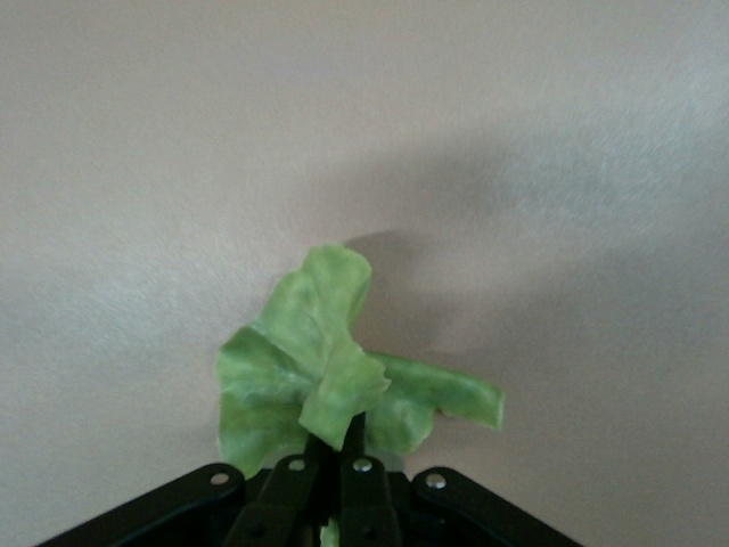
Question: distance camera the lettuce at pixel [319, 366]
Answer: approx. 5.9 in

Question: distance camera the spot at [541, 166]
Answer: approx. 6.1 in

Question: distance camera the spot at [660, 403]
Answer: approx. 6.4 in

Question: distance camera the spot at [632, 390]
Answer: approx. 6.4 in

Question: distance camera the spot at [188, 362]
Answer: approx. 6.4 in

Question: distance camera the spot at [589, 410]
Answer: approx. 6.4 in

